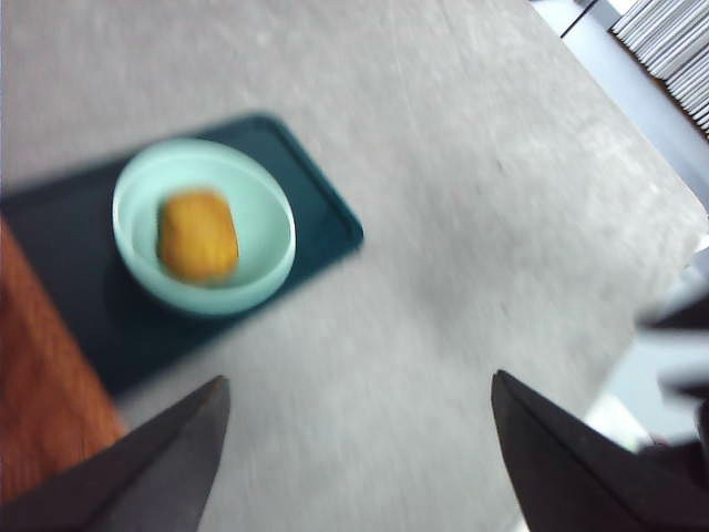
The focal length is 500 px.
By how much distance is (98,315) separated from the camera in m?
0.343

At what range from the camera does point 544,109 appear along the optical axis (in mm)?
725

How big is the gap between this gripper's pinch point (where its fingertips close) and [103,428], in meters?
0.202

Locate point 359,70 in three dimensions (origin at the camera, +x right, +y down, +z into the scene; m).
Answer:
(-0.004, -0.228, 0.585)

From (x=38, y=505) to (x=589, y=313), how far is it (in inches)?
22.90

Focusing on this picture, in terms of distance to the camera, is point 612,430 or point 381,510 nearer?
point 381,510

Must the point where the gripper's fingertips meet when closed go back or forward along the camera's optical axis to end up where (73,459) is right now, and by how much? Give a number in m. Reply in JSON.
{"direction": "forward", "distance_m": 0.154}

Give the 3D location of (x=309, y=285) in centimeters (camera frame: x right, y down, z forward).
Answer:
(-4.6, 1.6, 42.7)

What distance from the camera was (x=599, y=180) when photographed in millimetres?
704

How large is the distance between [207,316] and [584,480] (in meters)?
0.333

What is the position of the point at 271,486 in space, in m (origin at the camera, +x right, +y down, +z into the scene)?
(-0.062, 0.149, 0.344)

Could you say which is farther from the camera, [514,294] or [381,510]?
[514,294]

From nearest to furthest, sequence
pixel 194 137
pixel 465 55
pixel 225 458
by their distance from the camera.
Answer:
pixel 225 458, pixel 194 137, pixel 465 55

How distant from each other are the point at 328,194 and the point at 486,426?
0.830ft

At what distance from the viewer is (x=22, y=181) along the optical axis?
36.3 centimetres

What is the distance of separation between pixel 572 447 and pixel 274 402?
0.310 meters

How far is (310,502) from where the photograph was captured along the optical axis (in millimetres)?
350

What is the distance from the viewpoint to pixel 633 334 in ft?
1.916

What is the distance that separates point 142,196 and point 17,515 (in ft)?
1.057

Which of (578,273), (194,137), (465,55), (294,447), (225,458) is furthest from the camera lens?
(465,55)

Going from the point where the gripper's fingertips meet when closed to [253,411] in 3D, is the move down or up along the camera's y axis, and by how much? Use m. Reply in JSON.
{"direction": "down", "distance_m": 0.074}

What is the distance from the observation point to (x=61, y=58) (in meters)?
0.422

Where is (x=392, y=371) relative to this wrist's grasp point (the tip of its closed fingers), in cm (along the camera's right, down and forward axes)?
(2.4, 5.9, 30.1)

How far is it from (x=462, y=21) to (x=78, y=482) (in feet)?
2.587

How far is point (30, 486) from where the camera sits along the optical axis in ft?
0.924

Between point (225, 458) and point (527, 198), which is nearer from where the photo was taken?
point (225, 458)

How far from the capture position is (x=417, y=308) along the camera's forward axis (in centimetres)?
46.5
